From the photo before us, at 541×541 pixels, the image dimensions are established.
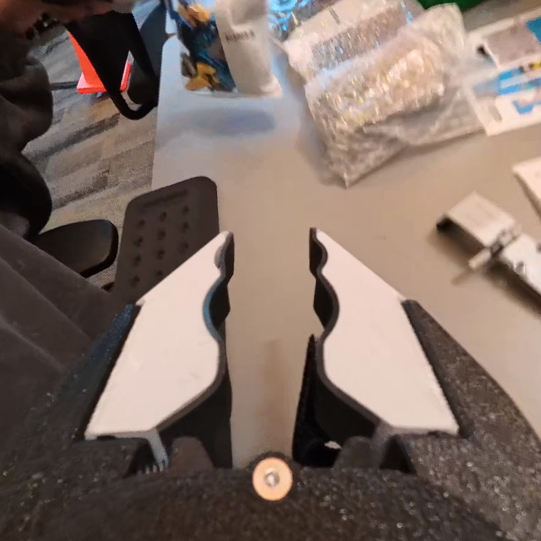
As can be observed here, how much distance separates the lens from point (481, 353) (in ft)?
0.641

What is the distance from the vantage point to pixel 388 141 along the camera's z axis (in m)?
0.266

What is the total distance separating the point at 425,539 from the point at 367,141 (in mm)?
266

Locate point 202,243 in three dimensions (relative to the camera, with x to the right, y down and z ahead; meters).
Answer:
(-0.058, -0.024, 0.291)

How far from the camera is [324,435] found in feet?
0.670

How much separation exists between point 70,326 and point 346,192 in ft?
0.821

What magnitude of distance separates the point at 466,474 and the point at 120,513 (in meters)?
0.055

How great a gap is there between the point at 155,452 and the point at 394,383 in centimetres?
5.0

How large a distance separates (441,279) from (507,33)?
258 mm

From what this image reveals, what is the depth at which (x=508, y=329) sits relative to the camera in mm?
196

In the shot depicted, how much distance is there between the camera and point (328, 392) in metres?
0.070

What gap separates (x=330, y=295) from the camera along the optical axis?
9.7cm

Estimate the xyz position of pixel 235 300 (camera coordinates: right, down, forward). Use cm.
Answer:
(-2.7, 2.5, 27.2)

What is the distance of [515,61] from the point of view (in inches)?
11.09

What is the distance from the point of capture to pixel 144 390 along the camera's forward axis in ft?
0.230

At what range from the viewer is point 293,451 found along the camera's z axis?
0.676 ft

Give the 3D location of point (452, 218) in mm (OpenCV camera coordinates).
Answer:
(121, -34, 216)
